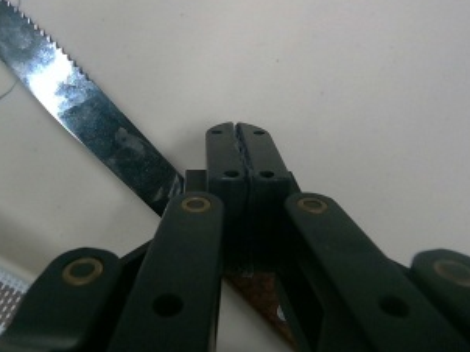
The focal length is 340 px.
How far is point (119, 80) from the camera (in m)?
0.106
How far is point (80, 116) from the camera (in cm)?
10.5
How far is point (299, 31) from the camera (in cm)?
11.6
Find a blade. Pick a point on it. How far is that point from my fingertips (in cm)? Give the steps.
Where the fingertips would meet: pixel (225, 152), depth ≈ 10.8 cm
Blade: pixel (70, 97), depth ≈ 10.4 cm
Forward = object depth - fingertip depth = 10.4 - 10.8 = -0.4 cm
Right of the fingertips ≈ -4.8 cm
Down from the fingertips ≈ -1.7 cm
Straight-line distance = √(forward² + right² + down²) = √((-0.4)² + (-4.8)² + (-1.7)²) = 5.1 cm
